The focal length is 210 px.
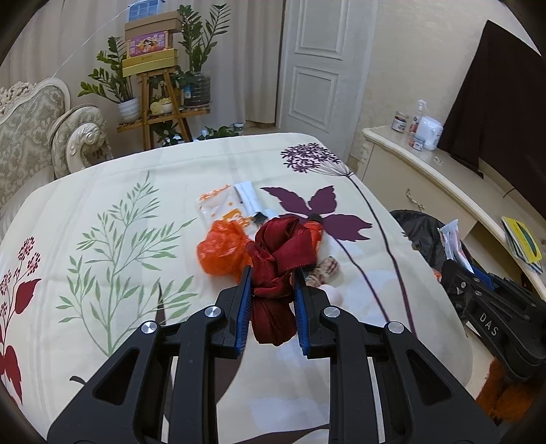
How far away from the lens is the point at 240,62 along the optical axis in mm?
1483

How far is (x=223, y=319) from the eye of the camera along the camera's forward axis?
75 millimetres

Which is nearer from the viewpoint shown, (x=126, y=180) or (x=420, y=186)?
(x=126, y=180)

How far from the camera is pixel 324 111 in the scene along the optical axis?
156.7 cm

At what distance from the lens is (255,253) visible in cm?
11.2

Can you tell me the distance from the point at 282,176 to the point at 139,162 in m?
0.27

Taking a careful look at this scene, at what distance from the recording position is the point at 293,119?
1.89 meters

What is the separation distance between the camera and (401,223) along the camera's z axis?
39.5cm

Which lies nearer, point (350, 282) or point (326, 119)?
point (350, 282)

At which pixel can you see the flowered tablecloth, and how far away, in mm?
(113, 218), 224 mm

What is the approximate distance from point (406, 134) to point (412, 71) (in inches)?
19.40

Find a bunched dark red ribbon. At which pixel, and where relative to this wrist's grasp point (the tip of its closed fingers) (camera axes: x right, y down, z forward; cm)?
(281, 252), offset (0.4, -1.8, -2.3)

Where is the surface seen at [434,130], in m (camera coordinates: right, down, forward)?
(0.768, -0.429, 0.715)

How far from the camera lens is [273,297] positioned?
3.99 inches

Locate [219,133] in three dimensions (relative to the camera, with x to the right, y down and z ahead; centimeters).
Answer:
(-33.8, -54.3, 120.9)

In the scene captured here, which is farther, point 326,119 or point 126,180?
point 326,119

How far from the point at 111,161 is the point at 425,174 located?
39.96 inches

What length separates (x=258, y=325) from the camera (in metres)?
0.10

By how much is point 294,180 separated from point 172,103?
102.1cm
